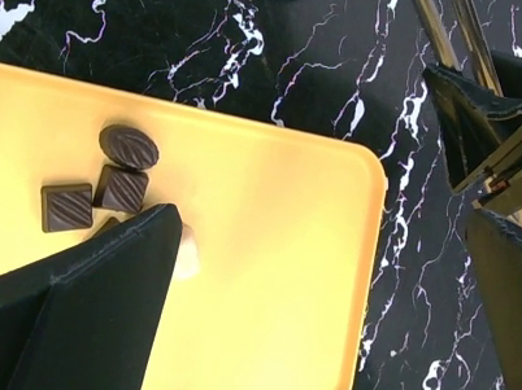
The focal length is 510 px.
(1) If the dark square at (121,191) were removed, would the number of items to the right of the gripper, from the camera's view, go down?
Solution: no
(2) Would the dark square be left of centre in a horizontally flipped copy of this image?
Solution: no
